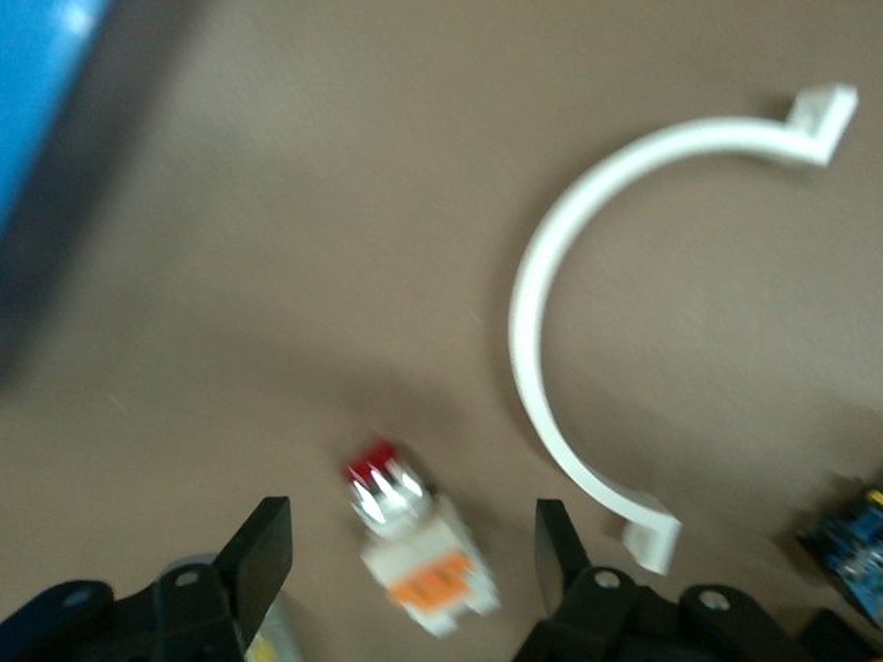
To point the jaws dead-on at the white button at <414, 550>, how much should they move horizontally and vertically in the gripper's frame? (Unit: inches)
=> 0.1 in left; 1.0 in down.
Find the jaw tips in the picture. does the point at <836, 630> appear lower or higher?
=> Lower.
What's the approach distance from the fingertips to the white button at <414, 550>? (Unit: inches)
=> 1.6 in.
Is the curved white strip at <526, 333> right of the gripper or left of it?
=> Right.
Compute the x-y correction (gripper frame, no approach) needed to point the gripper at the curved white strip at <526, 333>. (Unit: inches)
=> 1.6 in right; 2.4 in up.
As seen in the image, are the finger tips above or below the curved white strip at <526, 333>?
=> Below.
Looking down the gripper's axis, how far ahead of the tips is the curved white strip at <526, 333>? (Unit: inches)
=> 1.9 in.
